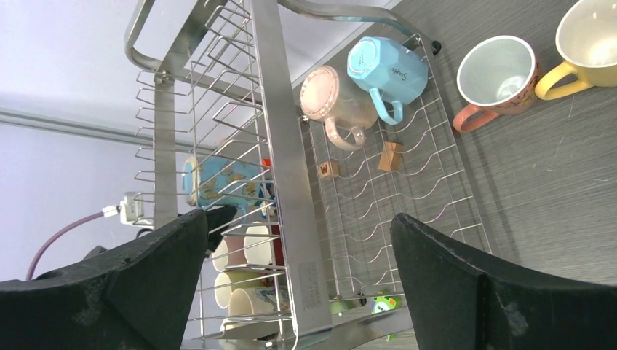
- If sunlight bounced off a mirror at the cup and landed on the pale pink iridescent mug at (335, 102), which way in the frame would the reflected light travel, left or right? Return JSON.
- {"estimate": "left"}
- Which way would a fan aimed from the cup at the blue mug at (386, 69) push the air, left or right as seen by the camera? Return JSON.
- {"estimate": "left"}
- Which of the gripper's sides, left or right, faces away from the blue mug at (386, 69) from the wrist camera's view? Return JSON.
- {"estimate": "left"}
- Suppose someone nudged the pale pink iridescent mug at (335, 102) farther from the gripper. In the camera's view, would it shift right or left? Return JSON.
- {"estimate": "right"}
